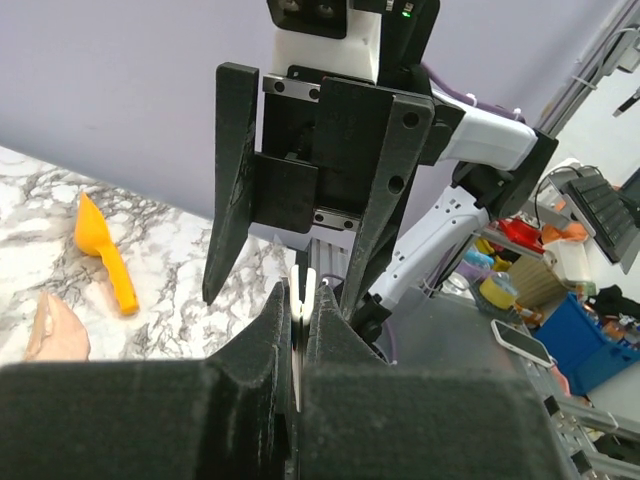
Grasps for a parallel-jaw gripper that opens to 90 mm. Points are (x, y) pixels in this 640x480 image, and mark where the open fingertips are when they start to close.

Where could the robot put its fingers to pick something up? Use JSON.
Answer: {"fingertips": [[67, 250], [123, 247]]}

